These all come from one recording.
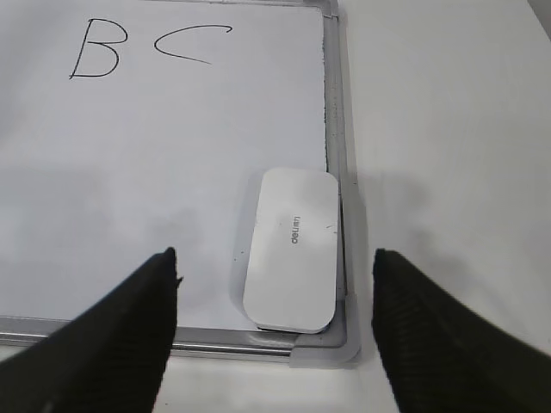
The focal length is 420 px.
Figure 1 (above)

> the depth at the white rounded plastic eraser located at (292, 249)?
~29.7 cm.
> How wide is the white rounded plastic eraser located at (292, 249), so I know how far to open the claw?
~6.0 cm.
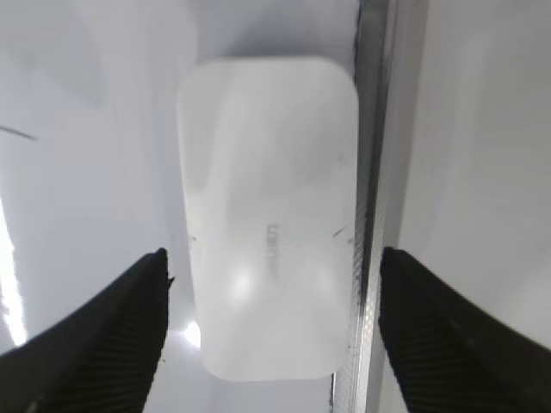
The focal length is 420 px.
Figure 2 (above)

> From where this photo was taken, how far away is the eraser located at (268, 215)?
~14.7 cm.
